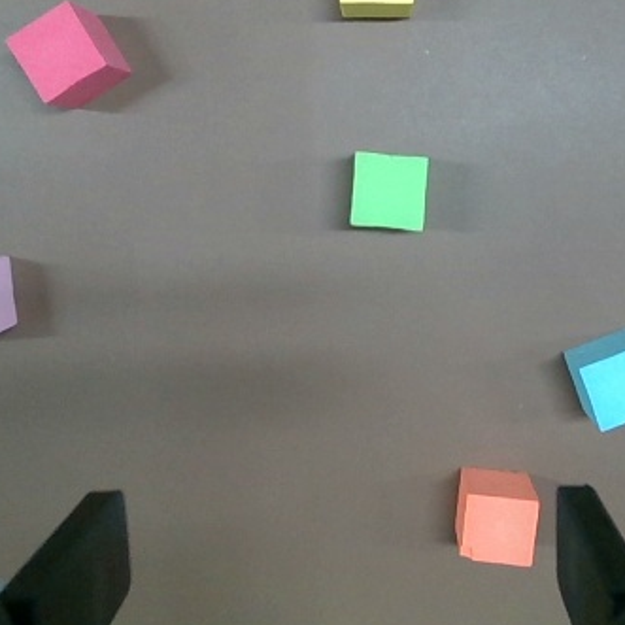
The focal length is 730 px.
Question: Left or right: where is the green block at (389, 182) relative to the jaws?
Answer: right

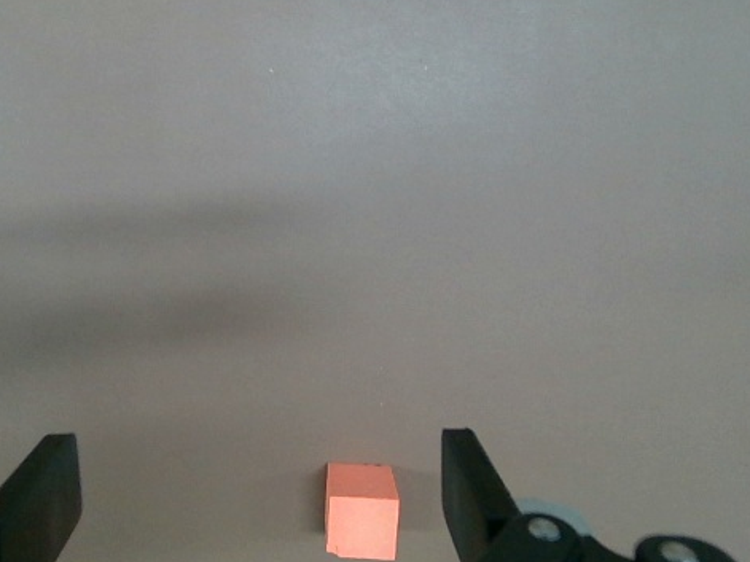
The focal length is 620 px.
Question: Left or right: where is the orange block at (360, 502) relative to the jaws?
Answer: right

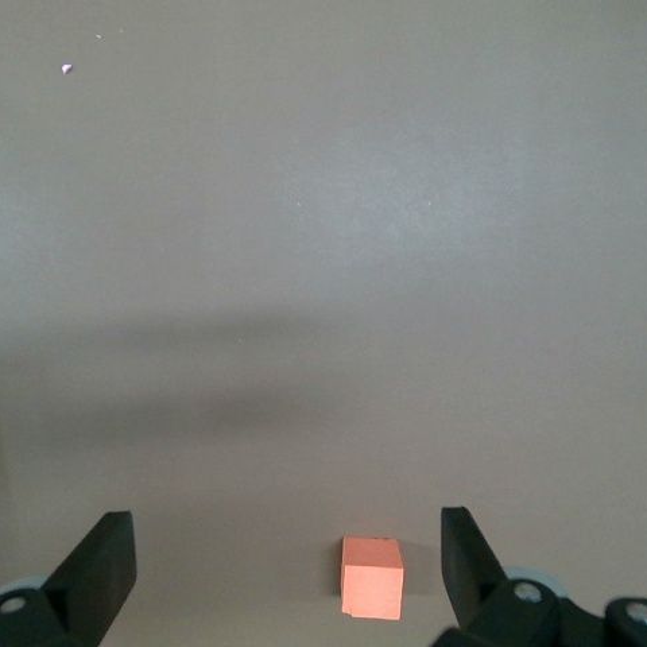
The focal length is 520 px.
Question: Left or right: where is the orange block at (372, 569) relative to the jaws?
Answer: right

